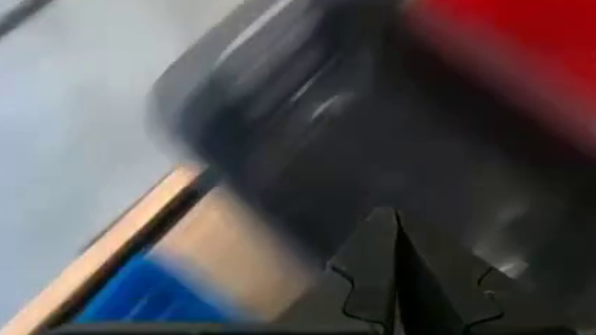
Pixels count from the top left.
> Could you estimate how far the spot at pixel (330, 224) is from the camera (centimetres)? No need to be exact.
30 cm
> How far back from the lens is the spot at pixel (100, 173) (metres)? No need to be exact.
1.33 m
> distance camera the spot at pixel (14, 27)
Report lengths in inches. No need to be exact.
62 in
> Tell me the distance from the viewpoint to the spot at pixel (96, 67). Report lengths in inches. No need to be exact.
58 in
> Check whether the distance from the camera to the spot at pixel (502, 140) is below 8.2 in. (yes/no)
No
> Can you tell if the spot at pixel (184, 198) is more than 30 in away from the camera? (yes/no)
No
